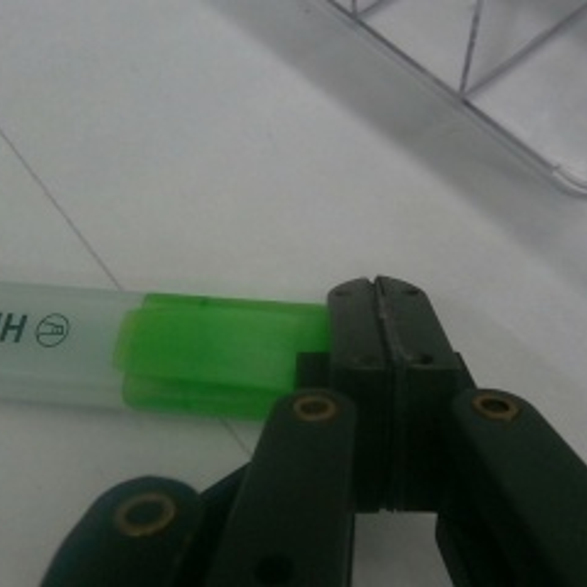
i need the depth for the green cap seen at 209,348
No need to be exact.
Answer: Approximately 0.10m.
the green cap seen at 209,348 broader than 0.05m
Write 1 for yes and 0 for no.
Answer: 0
